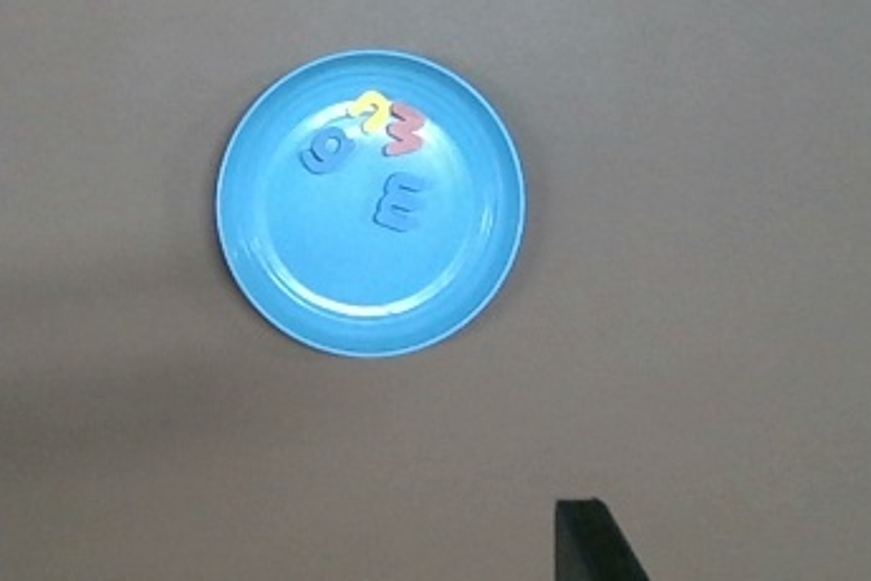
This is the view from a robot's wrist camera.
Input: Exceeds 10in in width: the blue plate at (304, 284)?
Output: No
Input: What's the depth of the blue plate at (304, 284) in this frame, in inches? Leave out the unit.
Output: 25.3
